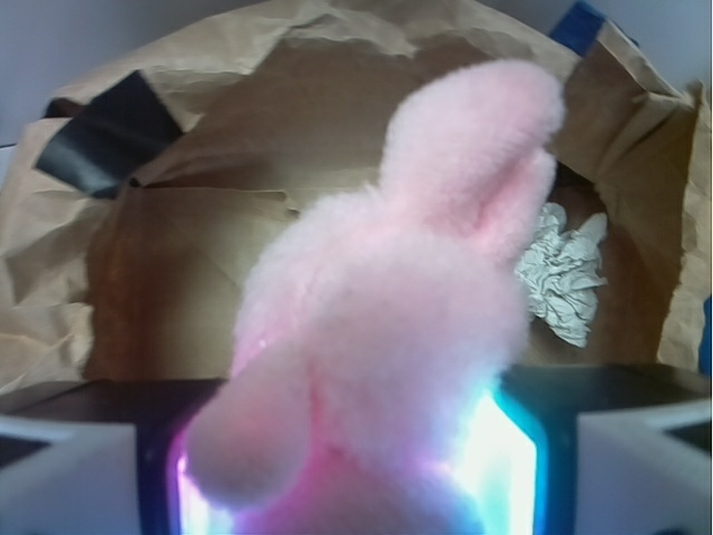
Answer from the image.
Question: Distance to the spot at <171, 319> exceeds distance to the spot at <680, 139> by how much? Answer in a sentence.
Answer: My estimate is 8.4 centimeters.

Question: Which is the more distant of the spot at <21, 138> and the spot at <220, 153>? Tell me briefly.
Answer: The spot at <220, 153>.

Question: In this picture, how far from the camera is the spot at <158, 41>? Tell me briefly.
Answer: 10.4 centimeters, roughly.

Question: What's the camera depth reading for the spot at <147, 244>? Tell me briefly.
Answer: 19.5 centimeters or so.

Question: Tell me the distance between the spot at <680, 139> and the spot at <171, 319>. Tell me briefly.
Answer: Straight line: 23.0 centimeters.

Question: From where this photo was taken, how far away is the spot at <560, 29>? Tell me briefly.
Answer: 11.4 centimeters.

